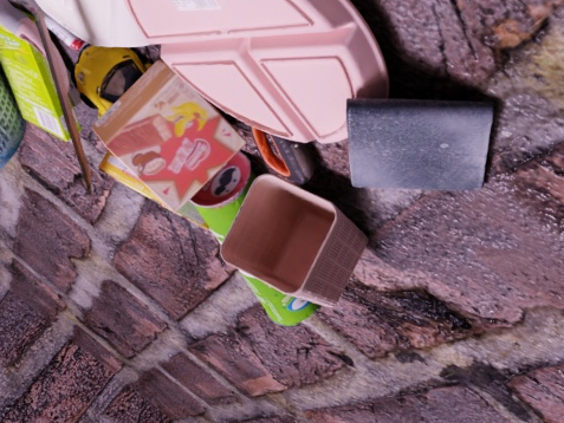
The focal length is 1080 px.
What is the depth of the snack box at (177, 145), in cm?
98.5
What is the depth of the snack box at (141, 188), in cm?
113.8
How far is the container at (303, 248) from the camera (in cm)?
100.0
